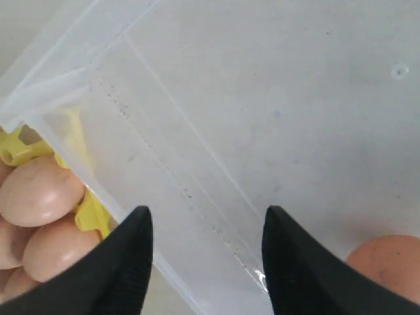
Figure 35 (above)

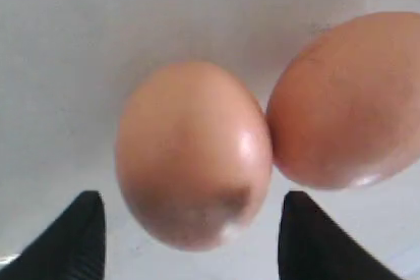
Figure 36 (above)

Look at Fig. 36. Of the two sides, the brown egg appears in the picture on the right.
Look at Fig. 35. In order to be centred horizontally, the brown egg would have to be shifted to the right.
